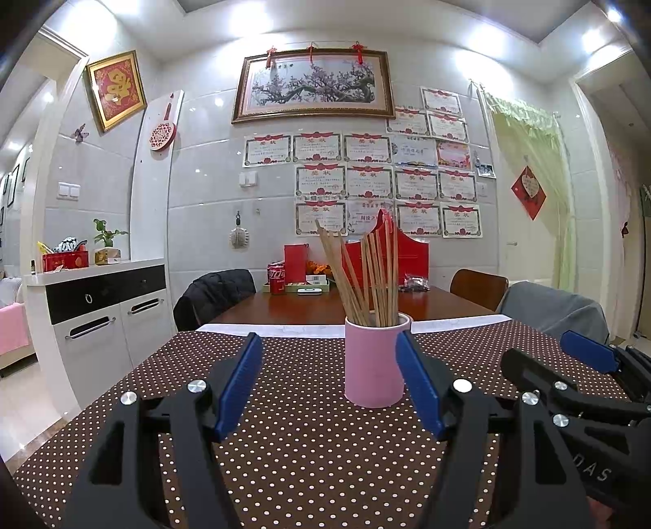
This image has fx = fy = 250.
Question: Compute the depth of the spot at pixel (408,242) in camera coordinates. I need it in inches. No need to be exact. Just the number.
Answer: 43

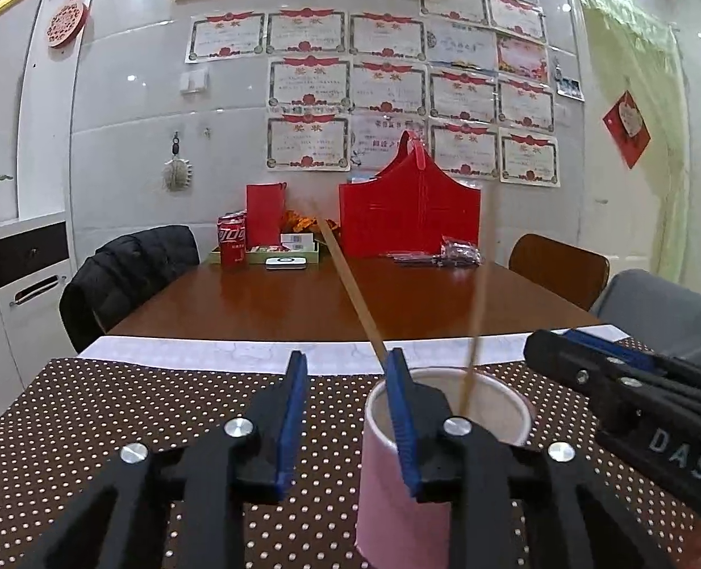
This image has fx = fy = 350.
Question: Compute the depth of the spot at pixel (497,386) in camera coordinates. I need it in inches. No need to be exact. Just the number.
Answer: 7

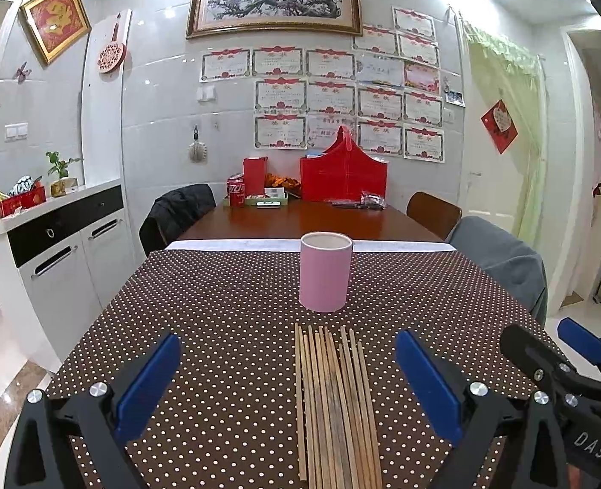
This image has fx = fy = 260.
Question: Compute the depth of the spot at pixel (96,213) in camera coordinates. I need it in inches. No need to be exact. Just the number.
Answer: 42

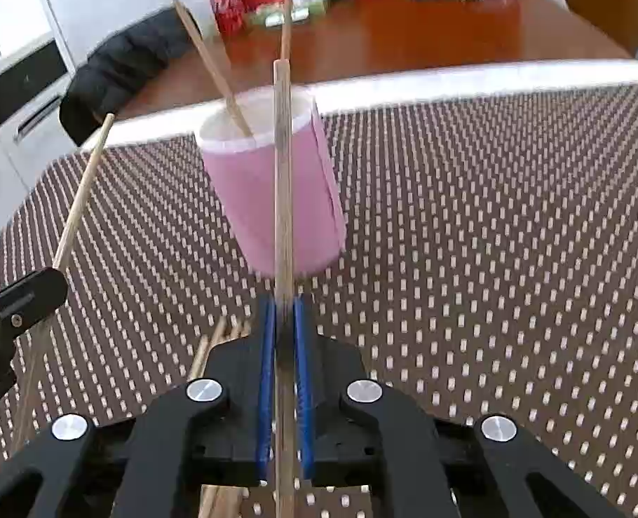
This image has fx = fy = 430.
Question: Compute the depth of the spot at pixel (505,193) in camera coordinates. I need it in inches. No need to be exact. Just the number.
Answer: 12

